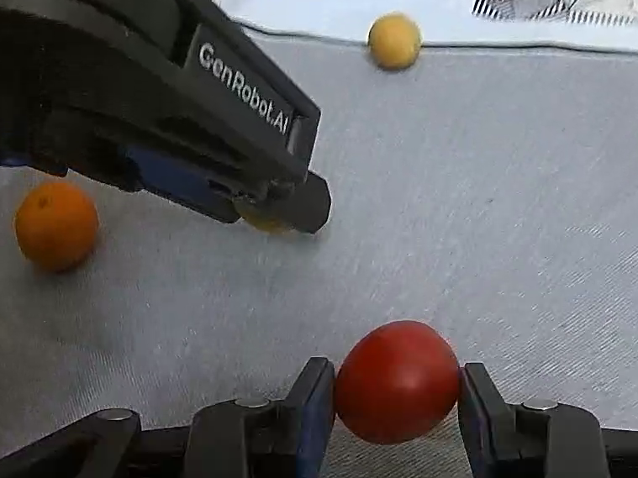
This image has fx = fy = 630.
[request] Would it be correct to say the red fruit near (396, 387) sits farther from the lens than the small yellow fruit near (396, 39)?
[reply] no
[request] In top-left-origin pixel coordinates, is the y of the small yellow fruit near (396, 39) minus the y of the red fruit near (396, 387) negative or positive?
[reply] negative
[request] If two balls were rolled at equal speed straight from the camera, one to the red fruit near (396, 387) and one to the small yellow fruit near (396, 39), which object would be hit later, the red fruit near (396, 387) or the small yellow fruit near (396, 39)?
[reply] the small yellow fruit
